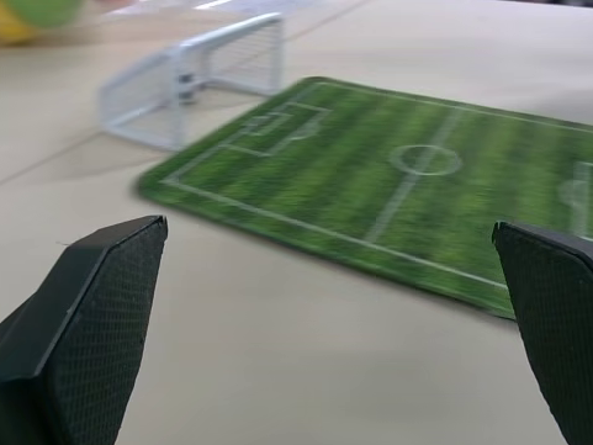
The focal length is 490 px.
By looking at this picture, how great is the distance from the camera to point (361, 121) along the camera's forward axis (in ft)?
0.990

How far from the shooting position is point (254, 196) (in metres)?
0.224

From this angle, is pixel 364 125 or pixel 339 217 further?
pixel 364 125

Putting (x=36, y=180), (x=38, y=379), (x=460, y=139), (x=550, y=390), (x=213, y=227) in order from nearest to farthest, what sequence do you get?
1. (x=38, y=379)
2. (x=550, y=390)
3. (x=213, y=227)
4. (x=36, y=180)
5. (x=460, y=139)

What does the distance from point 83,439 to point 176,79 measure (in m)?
0.207

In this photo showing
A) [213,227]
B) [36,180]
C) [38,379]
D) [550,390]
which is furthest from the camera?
[36,180]

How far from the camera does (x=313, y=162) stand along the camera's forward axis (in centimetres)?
25.5

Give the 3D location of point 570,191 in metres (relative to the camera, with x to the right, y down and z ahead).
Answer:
(0.129, -0.015, 0.228)

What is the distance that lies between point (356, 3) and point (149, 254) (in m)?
0.668

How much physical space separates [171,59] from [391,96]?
16.4 cm

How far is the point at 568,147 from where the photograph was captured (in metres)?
0.270

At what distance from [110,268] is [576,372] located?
0.238 feet

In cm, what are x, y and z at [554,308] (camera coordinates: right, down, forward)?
(4.2, 1.4, 8.0)

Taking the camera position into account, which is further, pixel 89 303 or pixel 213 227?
pixel 213 227

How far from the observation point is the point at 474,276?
0.176 m

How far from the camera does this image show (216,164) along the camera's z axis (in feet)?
0.824

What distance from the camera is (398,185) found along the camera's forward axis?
23.3cm

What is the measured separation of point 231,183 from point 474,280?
0.119m

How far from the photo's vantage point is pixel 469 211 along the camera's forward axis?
8.40 inches

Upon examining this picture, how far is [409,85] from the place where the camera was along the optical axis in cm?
36.4

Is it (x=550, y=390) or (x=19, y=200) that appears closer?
(x=550, y=390)

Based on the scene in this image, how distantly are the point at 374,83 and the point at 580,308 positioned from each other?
32.2 centimetres

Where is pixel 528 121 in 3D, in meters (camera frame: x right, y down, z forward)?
(0.145, -0.064, 0.302)
